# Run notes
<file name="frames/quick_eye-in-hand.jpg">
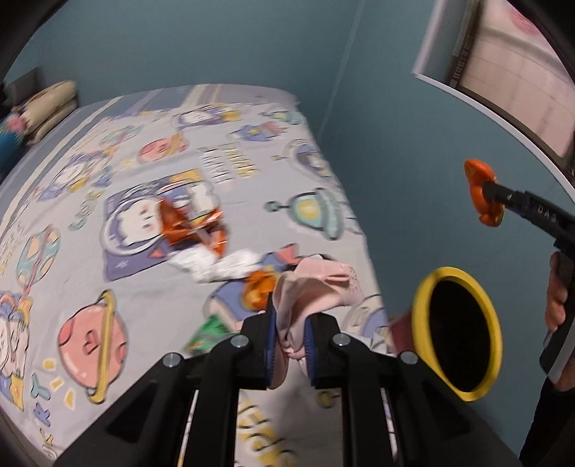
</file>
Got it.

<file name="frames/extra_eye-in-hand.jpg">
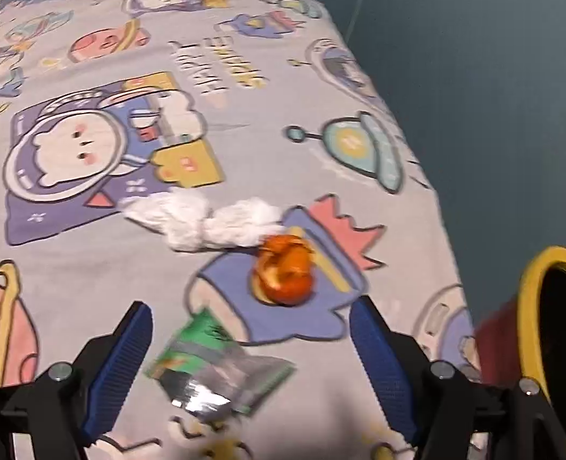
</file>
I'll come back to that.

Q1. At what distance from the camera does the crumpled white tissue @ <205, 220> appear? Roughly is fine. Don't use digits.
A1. twenty-nine centimetres

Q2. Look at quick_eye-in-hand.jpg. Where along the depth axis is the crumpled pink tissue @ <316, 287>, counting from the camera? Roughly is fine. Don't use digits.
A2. ten centimetres

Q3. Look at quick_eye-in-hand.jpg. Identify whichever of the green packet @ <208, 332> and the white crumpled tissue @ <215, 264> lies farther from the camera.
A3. the white crumpled tissue

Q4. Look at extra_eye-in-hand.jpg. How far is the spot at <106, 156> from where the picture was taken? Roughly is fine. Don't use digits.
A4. thirty-four centimetres

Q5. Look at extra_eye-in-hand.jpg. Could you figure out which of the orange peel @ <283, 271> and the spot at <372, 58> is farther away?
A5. the spot at <372, 58>

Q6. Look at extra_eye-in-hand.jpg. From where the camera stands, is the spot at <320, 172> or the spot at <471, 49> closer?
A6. the spot at <320, 172>

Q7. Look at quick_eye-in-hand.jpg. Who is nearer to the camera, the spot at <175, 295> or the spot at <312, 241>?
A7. the spot at <175, 295>

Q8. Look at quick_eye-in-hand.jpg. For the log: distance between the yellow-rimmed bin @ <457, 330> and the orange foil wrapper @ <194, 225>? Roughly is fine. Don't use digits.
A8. sixty-two centimetres

